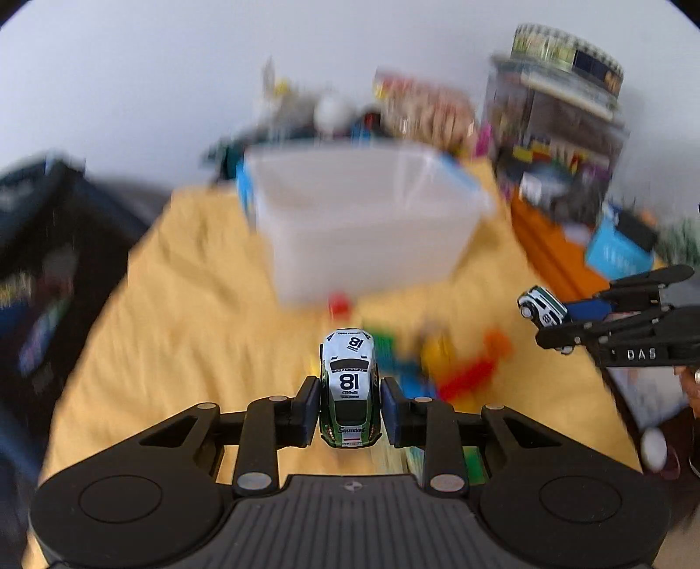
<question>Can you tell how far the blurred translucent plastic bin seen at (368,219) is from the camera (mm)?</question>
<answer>290 millimeters</answer>
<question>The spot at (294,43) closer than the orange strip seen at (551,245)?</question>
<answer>No</answer>
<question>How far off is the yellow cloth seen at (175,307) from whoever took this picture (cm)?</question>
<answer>35.1 centimeters</answer>
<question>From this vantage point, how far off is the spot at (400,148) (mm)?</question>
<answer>430 millimeters</answer>
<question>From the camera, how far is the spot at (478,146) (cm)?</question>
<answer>57.3 centimeters</answer>
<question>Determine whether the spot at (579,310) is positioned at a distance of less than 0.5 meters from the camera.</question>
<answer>Yes</answer>
